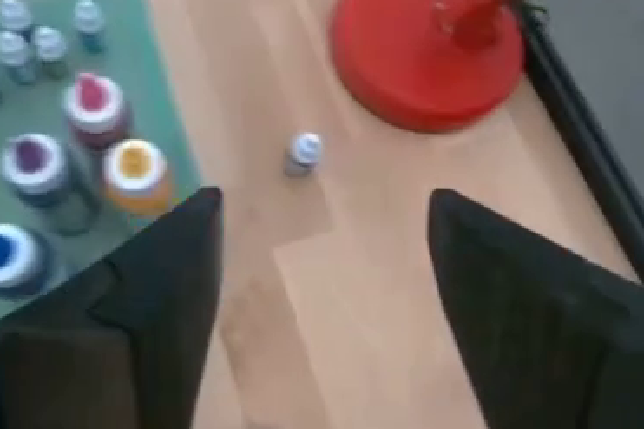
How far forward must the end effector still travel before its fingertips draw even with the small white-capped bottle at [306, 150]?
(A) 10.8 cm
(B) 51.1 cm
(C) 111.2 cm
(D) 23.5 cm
D
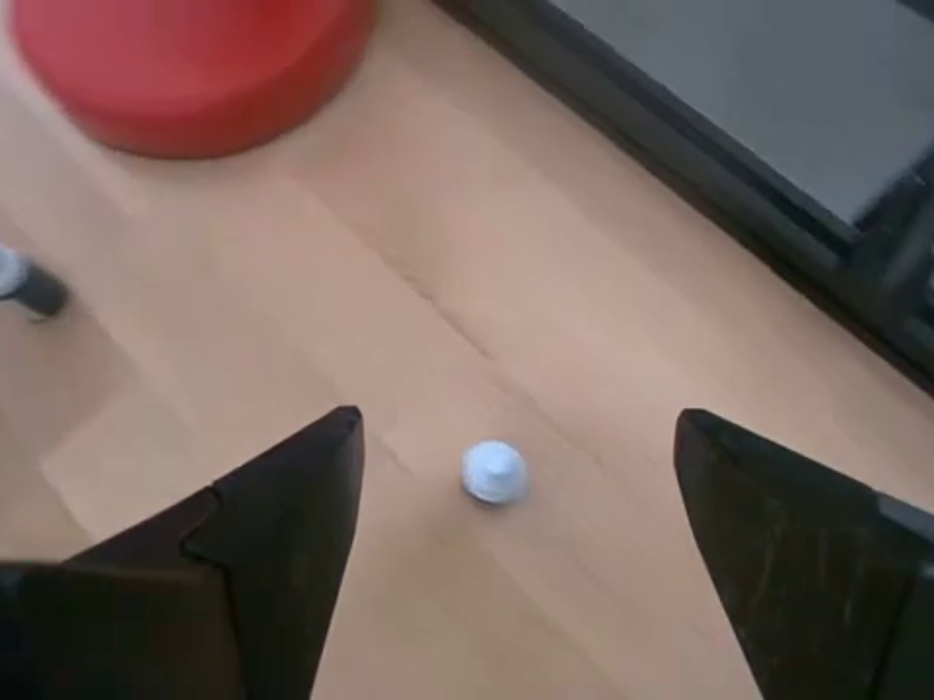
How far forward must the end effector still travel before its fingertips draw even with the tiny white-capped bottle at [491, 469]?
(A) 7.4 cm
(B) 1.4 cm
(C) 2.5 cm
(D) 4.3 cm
A
